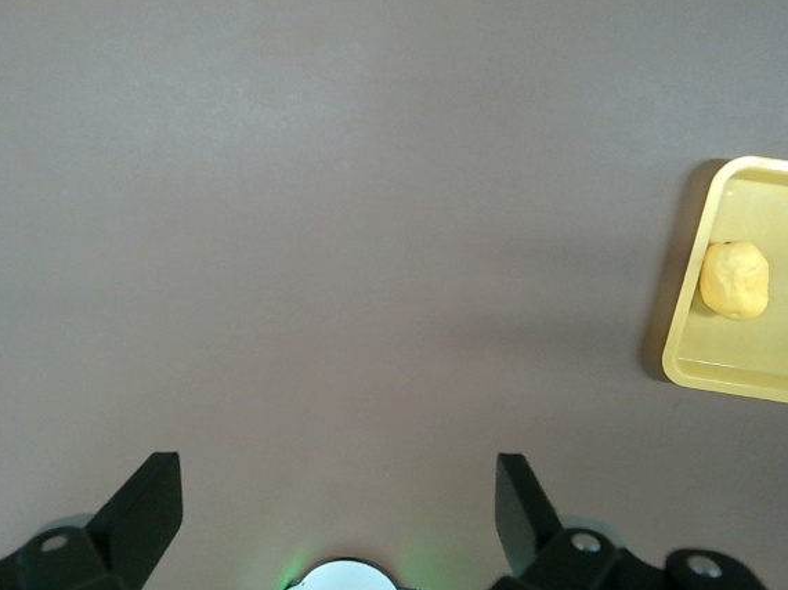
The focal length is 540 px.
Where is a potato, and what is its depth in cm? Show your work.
Pixel: (733, 281)
Edges: (731, 318), (736, 242)
Size in pixels = √((736 − 731)² + (318 − 242)²) = 76 px
Actual size ≈ 8.2 cm
Distance from the camera = focal length × actual size / size in pixels = 540 × 8.2 / 76 = 58.3 cm
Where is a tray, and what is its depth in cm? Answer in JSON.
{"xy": [756, 362], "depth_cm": 61.8}
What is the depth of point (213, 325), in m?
0.657
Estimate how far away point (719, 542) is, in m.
0.668
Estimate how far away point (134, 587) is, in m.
0.121
